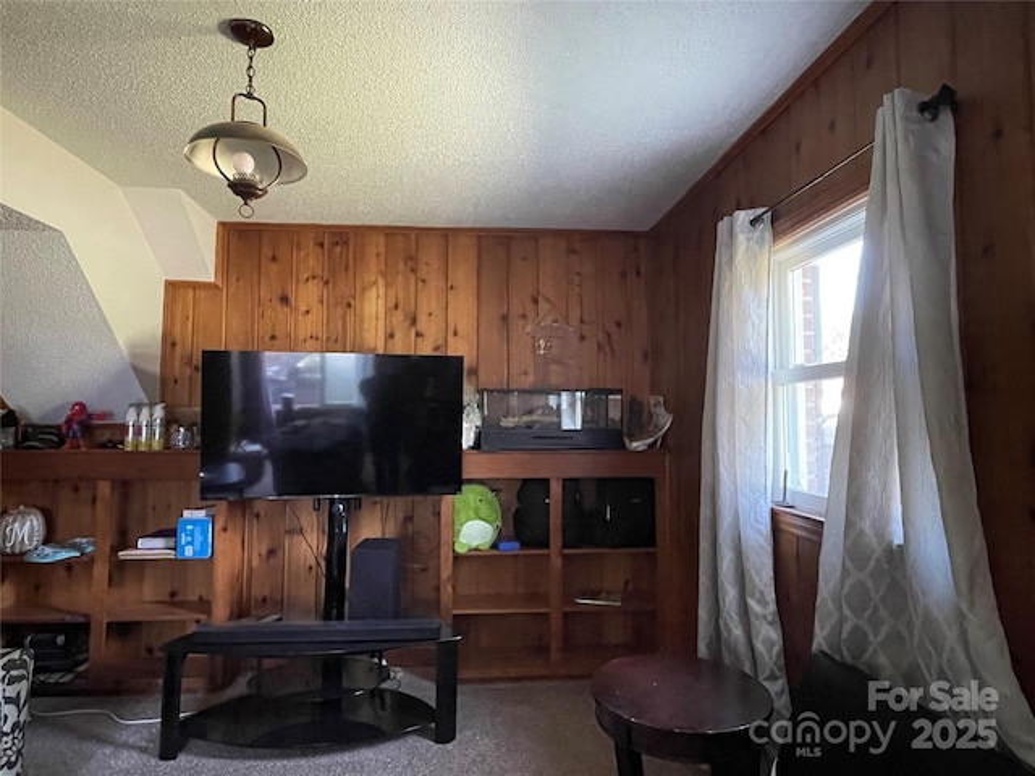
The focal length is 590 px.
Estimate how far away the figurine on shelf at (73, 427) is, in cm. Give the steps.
Opposite edges: (77, 400), (73, 448)
True span ≈ 24.2 cm
Span in the image = √((77 - 73)² + (448 - 400)²) = 48 px
Depth = focal length × true span / span in the image = 590 × 24.2 / 48 = 297.5 cm
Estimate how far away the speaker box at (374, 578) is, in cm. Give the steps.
Opposite edges: (375, 537), (373, 619)
True span ≈ 35.6 cm
Span in the image = √((375 - 373)² + (619 - 537)²) = 82 px
Depth = focal length × true span / span in the image = 590 × 35.6 / 82 = 256.1 cm
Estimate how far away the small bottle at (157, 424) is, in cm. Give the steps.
Opposite edges: (159, 402), (156, 451)
True span ≈ 24.6 cm
Span in the image = √((159 - 156)² + (451 - 402)²) = 49 px
Depth = focal length × true span / span in the image = 590 × 24.6 / 49 = 296.2 cm
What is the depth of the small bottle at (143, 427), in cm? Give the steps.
Opposite edges: (144, 404), (142, 451)
True span ≈ 23.5 cm
Span in the image = √((144 - 142)² + (451 - 404)²) = 47 px
Depth = focal length × true span / span in the image = 590 × 23.5 / 47 = 295.0 cm
